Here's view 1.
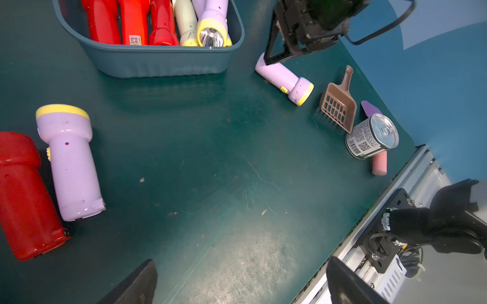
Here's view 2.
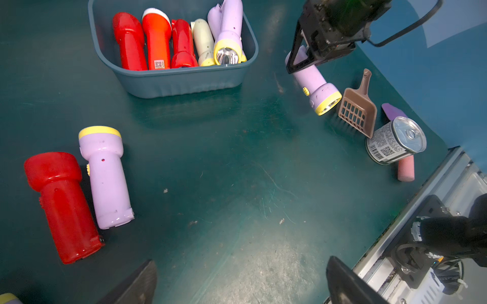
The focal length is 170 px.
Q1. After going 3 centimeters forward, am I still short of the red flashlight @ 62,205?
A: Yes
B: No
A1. A

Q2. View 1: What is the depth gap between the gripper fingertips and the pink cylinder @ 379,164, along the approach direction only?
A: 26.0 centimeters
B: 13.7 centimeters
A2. A

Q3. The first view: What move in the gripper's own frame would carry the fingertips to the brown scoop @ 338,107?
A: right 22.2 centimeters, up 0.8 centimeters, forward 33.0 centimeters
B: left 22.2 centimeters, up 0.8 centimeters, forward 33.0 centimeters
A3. A

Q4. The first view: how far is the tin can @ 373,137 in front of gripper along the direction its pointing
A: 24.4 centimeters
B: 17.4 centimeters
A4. A

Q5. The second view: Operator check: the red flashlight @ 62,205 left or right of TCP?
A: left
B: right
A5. A

